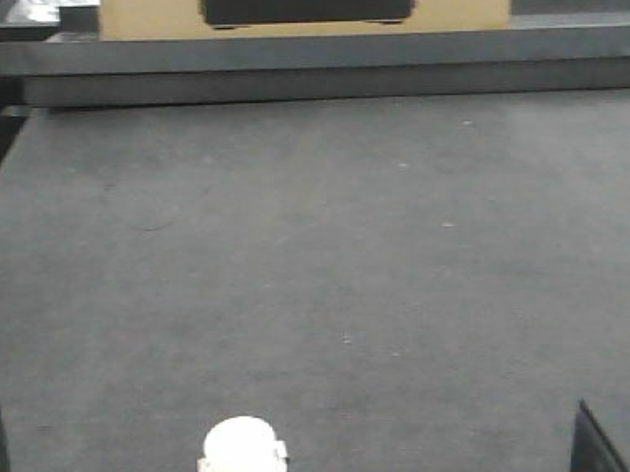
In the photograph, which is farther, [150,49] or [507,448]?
[150,49]

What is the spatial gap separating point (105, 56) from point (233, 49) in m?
0.14

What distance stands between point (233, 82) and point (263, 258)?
0.33m

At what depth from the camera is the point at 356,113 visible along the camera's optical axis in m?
0.93

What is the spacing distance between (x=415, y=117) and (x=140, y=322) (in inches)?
17.62

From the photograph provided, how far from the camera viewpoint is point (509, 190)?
77.8 cm

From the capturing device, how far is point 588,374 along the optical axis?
0.56m

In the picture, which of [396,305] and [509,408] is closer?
[509,408]

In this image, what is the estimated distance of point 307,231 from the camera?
0.72m

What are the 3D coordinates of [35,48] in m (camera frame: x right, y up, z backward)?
(-0.315, 0.212, -0.897)

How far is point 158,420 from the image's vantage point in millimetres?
523

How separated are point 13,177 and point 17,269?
0.18 metres

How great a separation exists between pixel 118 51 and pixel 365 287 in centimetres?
44.4

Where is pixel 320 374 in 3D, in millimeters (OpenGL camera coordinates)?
(4, -95, -558)

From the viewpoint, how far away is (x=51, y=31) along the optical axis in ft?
3.93

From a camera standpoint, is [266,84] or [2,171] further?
[266,84]

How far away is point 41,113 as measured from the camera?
949mm

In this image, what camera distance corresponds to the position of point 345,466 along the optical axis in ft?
1.61

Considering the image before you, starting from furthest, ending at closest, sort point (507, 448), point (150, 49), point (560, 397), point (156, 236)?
1. point (150, 49)
2. point (156, 236)
3. point (560, 397)
4. point (507, 448)

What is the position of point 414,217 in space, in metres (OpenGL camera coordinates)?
(0.090, 0.017, -0.736)

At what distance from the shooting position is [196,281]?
0.65m

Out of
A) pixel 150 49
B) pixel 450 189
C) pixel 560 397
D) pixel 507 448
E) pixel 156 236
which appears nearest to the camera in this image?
pixel 507 448

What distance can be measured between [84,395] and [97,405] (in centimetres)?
1.6
